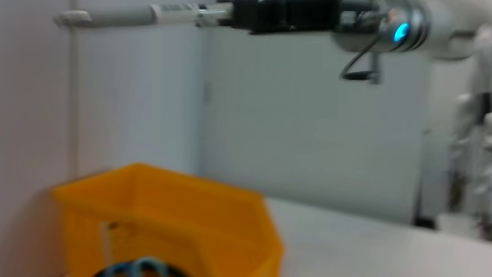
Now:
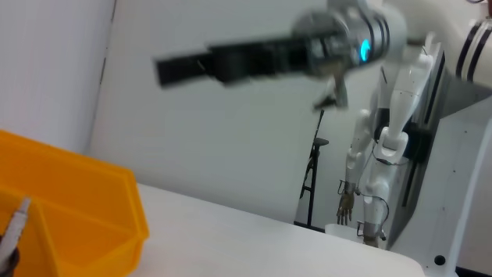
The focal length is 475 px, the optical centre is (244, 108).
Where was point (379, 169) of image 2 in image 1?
[488, 158]
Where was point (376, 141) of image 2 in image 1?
[481, 128]
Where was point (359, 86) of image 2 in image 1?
[455, 70]
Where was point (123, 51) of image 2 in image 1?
[227, 75]
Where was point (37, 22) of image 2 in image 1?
[158, 63]
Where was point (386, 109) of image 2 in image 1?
[490, 93]
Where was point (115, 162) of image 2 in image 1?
[231, 178]
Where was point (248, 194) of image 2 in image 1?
[361, 200]
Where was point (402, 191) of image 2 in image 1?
out of view
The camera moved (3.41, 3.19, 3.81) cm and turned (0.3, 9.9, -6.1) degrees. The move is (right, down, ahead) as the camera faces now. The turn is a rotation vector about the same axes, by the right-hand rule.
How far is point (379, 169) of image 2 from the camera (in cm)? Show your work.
In image 1: (488, 158)
Lens distortion: small
Without the rotation = (488, 158) rotated by (-0.3, -9.9, 6.1) degrees = (386, 177)
Parallax in y = 177 - 169 = 8 px, too small to triangulate
Estimated depth ≈ 183.4 cm
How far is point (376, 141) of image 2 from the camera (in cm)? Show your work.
In image 1: (481, 128)
Lens distortion: small
Without the rotation = (481, 128) rotated by (-0.3, -9.9, 6.1) degrees = (383, 148)
Parallax in x = 383 - 376 = 7 px, too small to triangulate
Estimated depth ≈ 194.1 cm
